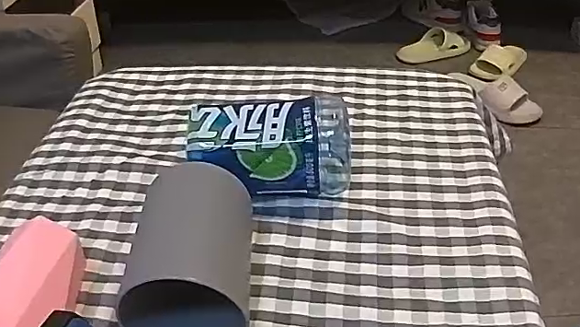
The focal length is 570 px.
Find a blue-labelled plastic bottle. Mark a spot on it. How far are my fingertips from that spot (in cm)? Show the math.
Where the fingertips would meet: at (339, 312), depth ≈ 12.9 cm
Blue-labelled plastic bottle: at (272, 149), depth ≈ 37.7 cm
Forward = object depth - fingertip depth = 37.7 - 12.9 = 24.8 cm
Right of the fingertips ≈ -4.3 cm
Down from the fingertips ≈ -4.1 cm
Straight-line distance = sqrt(forward^2 + right^2 + down^2) = sqrt(24.8^2 + (-4.3)^2 + (-4.1)^2) = 25.5 cm
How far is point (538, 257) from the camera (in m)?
1.067
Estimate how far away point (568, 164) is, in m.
1.311
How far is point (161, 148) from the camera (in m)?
0.470
